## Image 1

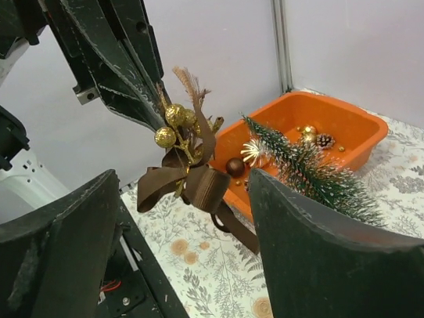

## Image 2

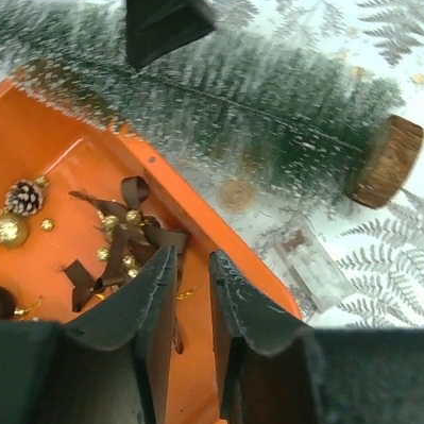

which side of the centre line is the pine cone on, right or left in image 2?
left

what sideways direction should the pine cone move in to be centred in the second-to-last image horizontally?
left

